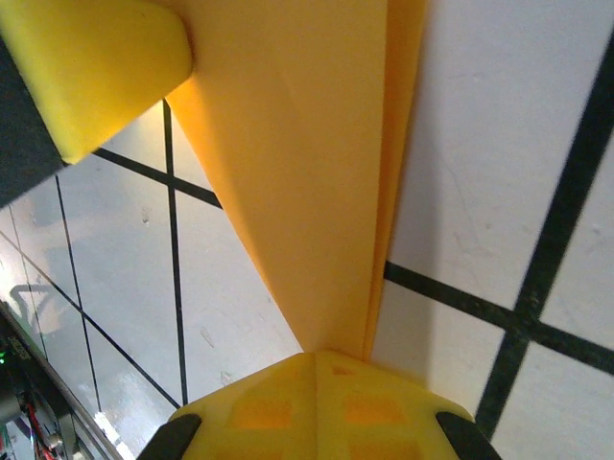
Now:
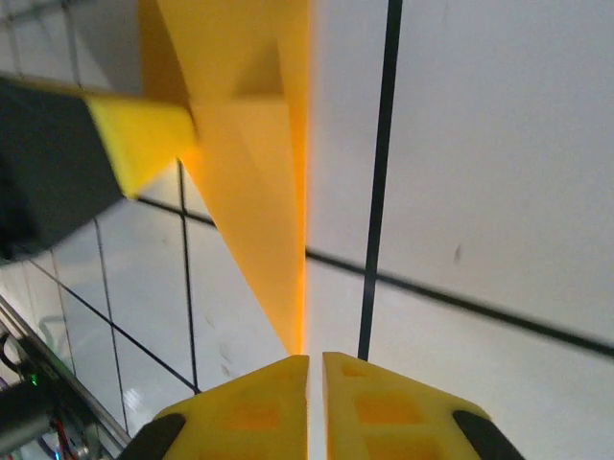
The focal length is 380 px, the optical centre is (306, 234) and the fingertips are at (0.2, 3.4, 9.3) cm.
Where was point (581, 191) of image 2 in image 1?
out of view
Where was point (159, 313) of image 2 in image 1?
[137, 309]
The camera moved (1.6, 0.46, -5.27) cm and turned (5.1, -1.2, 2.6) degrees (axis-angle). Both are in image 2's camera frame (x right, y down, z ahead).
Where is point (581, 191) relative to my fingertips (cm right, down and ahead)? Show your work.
Match in image 1: out of view, so can't triangulate
Depth by eye ≈ 7.8 cm
Right of the camera = (x - centre x) * depth / focal length = (581 - 306) * 7.8 / 380 = 5.6 cm
Down from the camera = (y - centre y) * depth / focal length = (191 - 234) * 7.8 / 380 = -0.9 cm
From the fingertips = (right, down, depth) - fingertips = (5.6, -0.9, 7.8) - (0.2, 3.4, 9.3) = (5.4, -4.3, -1.5) cm
Between the fingers? no
